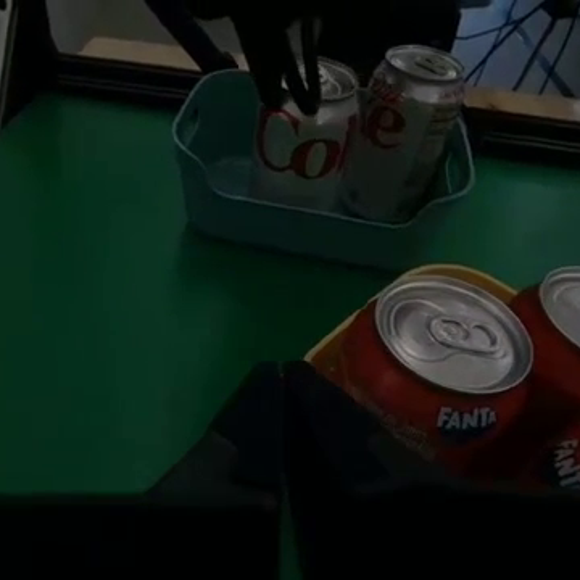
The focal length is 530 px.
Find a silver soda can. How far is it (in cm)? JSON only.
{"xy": [300, 142], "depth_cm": 33.7}
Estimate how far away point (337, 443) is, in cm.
6.9
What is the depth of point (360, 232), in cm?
35.8
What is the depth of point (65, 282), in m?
0.359
